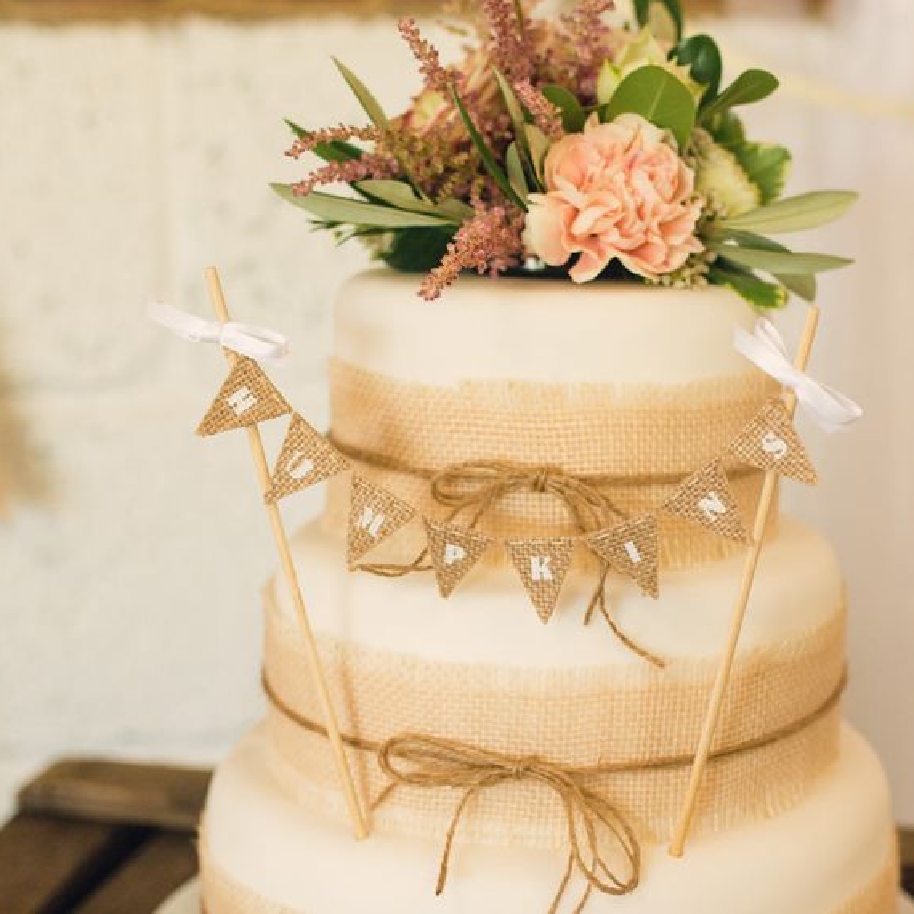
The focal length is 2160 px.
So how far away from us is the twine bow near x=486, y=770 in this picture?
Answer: 71.2 centimetres
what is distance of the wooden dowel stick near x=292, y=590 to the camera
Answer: 72.8 centimetres
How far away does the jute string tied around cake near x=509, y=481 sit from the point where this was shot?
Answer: 72.3 centimetres
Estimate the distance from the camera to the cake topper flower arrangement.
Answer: 71.3 centimetres
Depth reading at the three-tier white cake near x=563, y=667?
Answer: 71.4 centimetres
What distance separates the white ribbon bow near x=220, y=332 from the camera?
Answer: 71.0 centimetres
